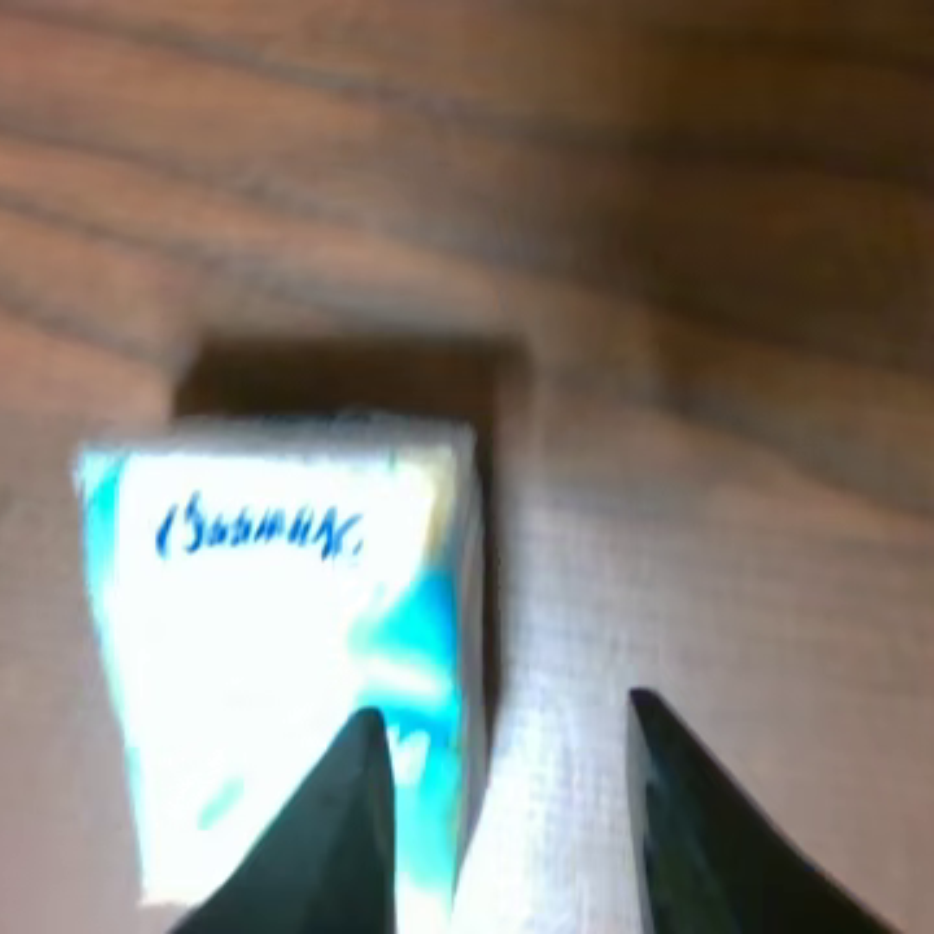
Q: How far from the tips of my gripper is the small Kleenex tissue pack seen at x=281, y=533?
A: 40 millimetres.
